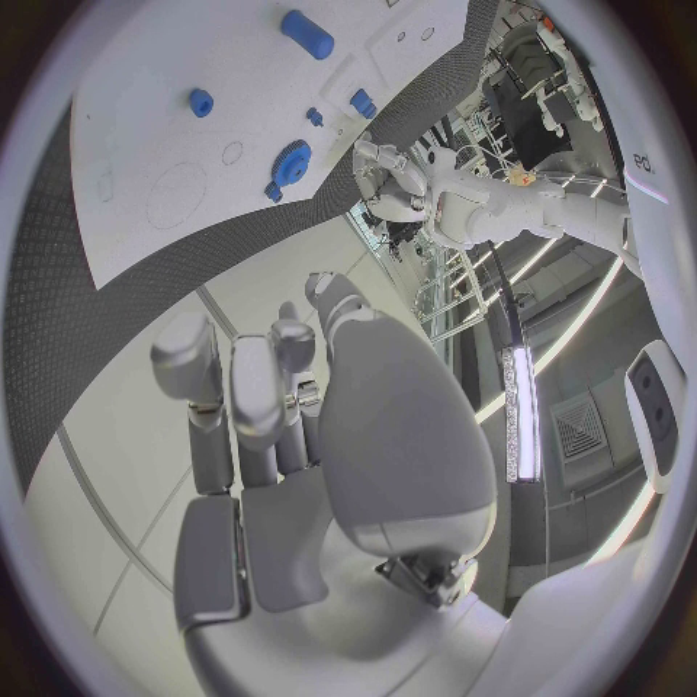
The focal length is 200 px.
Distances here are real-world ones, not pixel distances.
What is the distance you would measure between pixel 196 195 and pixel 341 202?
56.4 centimetres

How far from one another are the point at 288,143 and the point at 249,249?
0.796 feet

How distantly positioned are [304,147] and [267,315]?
883 mm

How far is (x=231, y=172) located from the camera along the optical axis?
16.7cm

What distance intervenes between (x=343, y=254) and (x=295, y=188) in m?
1.152

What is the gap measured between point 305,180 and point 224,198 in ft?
0.591

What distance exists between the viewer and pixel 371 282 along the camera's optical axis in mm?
1514

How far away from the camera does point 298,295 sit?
3.784 feet

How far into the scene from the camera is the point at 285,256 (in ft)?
3.751

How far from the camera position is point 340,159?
333 mm

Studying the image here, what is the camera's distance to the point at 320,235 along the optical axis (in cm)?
132.3

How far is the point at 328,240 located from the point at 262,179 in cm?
122.5

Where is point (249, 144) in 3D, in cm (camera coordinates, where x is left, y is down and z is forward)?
(10.0, -17.4, 15.1)

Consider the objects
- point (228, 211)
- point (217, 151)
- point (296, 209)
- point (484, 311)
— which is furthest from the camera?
point (484, 311)

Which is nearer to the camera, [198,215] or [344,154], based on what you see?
[198,215]

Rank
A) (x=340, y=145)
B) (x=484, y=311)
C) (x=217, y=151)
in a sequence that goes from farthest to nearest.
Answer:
(x=484, y=311), (x=340, y=145), (x=217, y=151)

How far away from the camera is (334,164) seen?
13.20 inches

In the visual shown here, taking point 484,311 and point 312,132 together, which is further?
point 484,311

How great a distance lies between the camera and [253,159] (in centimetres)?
17.5

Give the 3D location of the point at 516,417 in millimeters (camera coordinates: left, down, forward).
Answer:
(-570, 182, 479)

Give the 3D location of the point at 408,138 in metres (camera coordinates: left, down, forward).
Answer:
(-0.203, -0.515, 0.449)

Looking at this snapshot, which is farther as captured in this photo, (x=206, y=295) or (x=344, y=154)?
(x=206, y=295)

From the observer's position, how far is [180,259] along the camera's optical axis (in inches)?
8.36
